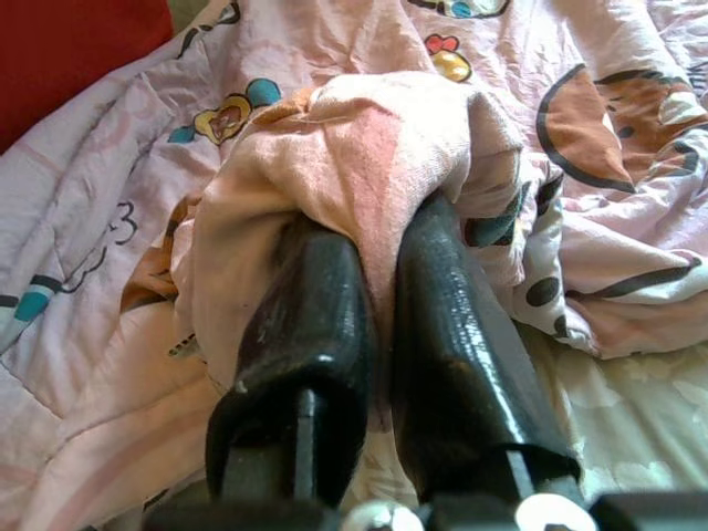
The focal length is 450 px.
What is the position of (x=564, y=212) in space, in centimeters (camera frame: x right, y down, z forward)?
(16.4, -3.7, 33.1)

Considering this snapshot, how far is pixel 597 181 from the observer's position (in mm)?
405

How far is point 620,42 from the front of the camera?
507mm

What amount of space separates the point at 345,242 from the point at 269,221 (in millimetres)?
32

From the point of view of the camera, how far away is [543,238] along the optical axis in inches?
11.58

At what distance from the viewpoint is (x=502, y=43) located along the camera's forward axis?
1.805 ft

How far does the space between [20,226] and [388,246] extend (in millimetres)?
449

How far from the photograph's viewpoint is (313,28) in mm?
575

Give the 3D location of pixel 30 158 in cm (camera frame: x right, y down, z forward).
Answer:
(-30.8, -10.1, 43.1)

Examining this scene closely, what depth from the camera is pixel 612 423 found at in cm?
32.4

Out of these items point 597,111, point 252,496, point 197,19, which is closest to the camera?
point 252,496

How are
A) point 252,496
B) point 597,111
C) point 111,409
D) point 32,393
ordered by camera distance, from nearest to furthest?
1. point 252,496
2. point 111,409
3. point 32,393
4. point 597,111

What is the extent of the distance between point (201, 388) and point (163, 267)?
111 millimetres

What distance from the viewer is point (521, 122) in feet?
1.563

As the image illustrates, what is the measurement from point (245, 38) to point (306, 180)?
550 mm

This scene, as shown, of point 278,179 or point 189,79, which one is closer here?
point 278,179

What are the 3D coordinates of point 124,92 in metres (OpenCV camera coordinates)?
(-0.261, -0.199, 0.516)

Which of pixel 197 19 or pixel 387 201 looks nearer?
pixel 387 201

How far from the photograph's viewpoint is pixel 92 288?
402mm

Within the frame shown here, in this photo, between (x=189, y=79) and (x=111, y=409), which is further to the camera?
(x=189, y=79)

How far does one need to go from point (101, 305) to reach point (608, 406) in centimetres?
42.3

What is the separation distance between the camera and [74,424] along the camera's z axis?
10.93 inches

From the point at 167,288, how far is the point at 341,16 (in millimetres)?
447
